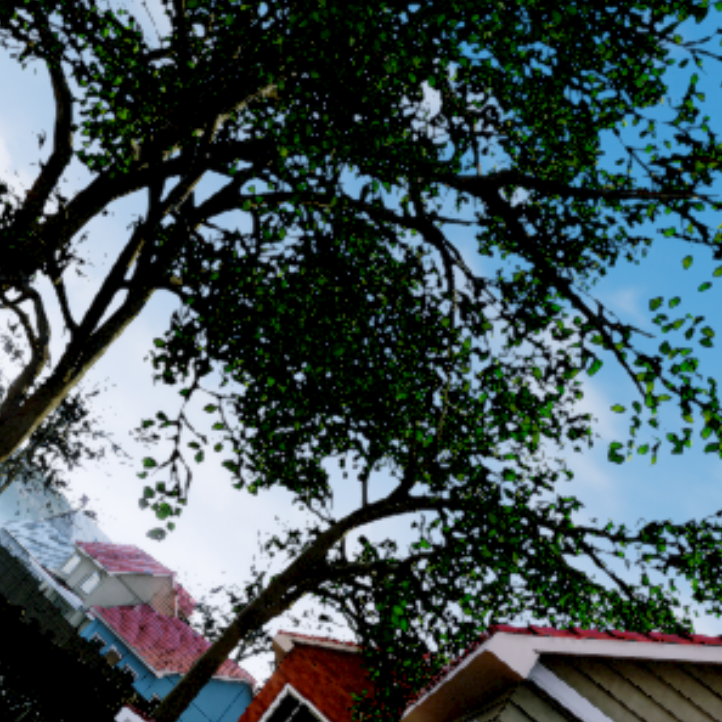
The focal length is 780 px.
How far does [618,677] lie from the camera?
9.28m

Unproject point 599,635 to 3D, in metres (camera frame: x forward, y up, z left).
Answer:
(9.19, -2.99, -2.59)

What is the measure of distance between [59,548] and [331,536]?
60836mm

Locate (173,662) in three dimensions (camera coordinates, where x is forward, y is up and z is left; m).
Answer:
(44.68, -16.71, 10.75)

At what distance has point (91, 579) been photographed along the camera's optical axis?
60579mm

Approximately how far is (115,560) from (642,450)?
58121 mm

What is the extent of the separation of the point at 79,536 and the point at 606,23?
75437 millimetres

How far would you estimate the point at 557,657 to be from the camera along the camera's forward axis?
9319mm

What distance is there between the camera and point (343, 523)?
76.2 feet

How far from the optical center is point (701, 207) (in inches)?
491

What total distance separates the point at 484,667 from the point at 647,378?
4.93 m

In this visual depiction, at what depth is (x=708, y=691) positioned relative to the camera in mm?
9297

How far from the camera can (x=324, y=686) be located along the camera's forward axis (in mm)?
23996

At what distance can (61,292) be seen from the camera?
435 inches

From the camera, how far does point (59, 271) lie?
10.9m

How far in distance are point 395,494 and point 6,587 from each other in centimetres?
3601

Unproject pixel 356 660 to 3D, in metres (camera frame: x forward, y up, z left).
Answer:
(24.42, -8.88, 0.29)

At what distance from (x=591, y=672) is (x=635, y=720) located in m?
0.61
